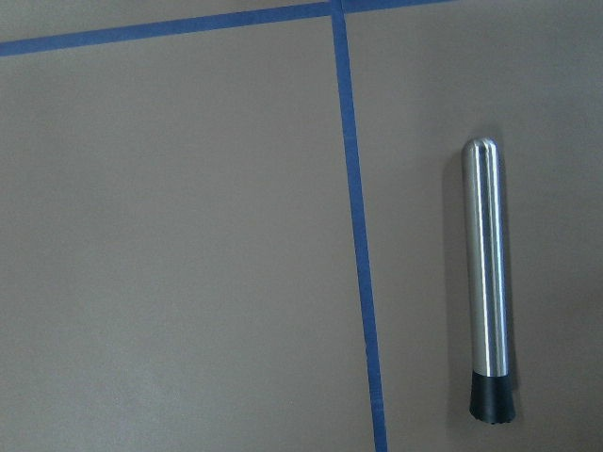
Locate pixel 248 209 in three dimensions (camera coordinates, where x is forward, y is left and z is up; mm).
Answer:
(332, 41, 14)

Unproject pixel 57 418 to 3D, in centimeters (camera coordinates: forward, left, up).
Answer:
(35.0, 19.7, -15.3)

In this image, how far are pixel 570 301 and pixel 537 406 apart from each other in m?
0.088

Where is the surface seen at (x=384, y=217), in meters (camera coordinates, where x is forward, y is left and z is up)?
(0.332, -0.063, 0.008)

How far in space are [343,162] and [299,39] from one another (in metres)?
0.094

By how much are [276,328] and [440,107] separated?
0.207 metres

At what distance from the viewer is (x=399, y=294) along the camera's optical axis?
1.110 feet

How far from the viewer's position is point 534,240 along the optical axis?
0.333 m

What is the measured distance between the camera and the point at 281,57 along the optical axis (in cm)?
31.9

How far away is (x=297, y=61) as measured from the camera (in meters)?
0.319

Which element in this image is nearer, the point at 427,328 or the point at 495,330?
the point at 495,330

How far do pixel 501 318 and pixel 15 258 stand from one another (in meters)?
0.369

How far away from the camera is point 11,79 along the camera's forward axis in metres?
0.321

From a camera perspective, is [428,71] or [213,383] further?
[213,383]

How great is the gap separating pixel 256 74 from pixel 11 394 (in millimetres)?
317

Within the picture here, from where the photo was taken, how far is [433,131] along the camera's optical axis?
12.77 inches

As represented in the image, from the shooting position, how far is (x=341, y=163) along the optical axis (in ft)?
1.074

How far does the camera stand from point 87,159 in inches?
12.89

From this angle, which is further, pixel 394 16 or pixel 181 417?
pixel 181 417

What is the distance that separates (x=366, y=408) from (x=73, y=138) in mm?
305

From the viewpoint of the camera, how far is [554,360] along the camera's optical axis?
13.54 inches
